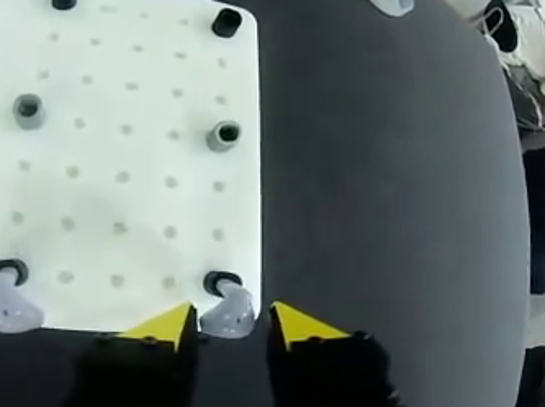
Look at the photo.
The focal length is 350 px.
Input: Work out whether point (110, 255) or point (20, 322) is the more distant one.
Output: Point (110, 255).
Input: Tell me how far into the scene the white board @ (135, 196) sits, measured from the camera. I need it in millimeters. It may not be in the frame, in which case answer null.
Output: 126 mm.
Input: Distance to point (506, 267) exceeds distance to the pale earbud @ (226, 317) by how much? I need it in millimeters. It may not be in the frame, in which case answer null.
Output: 185 mm.
